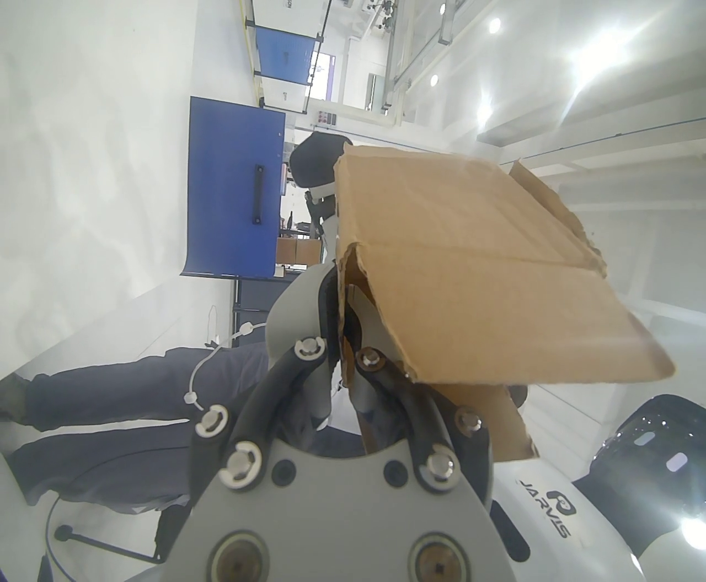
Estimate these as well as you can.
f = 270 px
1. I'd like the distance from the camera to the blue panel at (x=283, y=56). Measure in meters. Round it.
roughly 4.0 m
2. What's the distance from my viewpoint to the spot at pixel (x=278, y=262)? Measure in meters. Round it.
roughly 0.8 m
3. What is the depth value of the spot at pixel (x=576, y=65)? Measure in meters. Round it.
roughly 3.3 m
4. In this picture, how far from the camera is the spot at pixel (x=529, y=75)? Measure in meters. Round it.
roughly 3.9 m
